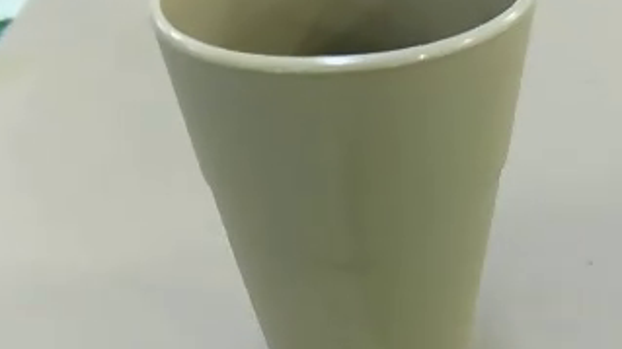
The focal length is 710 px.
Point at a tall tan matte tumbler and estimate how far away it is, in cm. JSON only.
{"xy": [371, 75], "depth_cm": 12.6}
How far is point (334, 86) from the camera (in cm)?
12.7
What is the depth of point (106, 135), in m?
0.374
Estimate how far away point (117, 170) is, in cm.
35.1
